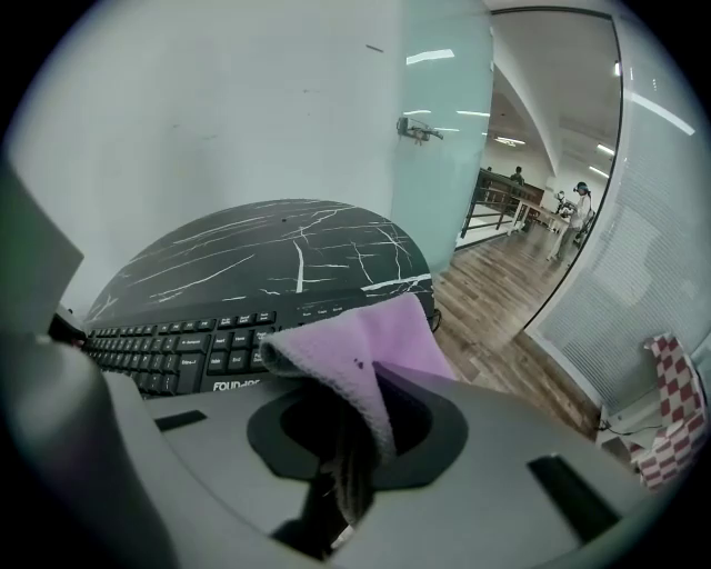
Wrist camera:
Depth to point [466, 340], please. -> Roughly 94.3cm.
Which sits further from the lens, the purple cloth at [362, 346] or point [513, 269]? -> Point [513, 269].
point [392, 199] further from lens than point [370, 392] -> Yes.
depth from camera for point [313, 149] -> Roughly 54.9cm.
Please determine how far apart point [313, 149] and the purple cloth at [362, 346] are. -> Roughly 74.4cm.
Can you tell how far point [367, 150] is from the camera? -> Roughly 64.1cm.
How far away from the viewer does point [488, 341] sit? -> Roughly 93.3cm.
